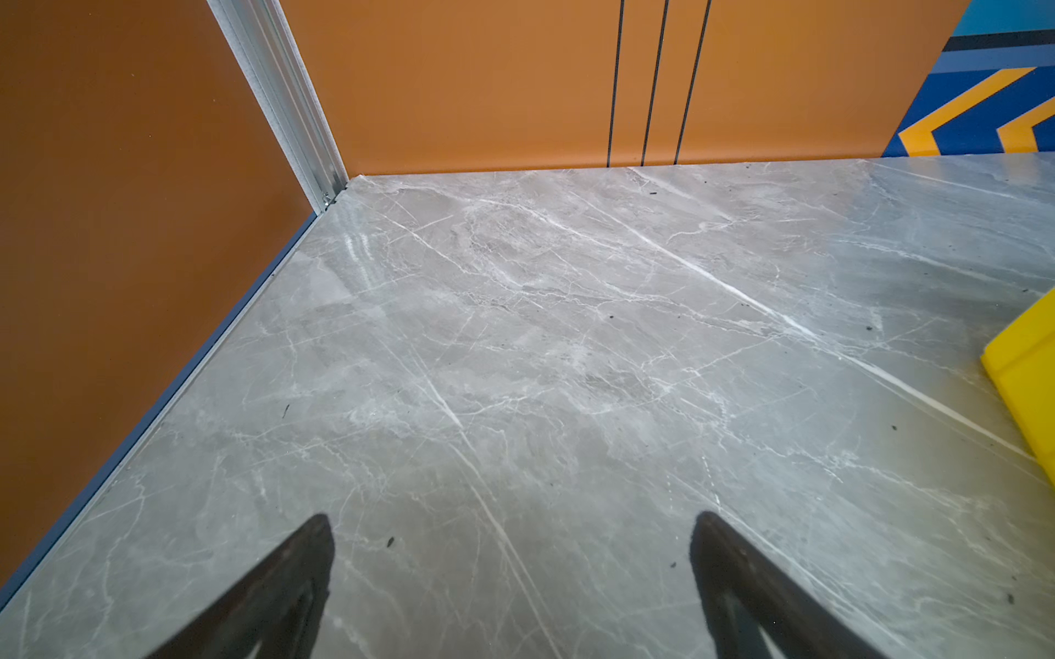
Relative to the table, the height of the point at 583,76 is 6.9 cm.
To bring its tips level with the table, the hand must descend 8.0 cm.
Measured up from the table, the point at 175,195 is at 6.0 cm.
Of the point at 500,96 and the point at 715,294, the point at 715,294 is lower.
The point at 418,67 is 8.7 cm above the table.
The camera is 18.2 cm above the table.
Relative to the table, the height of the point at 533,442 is 0.0 cm.
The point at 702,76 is 6.3 cm above the table.
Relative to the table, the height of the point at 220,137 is 7.4 cm.
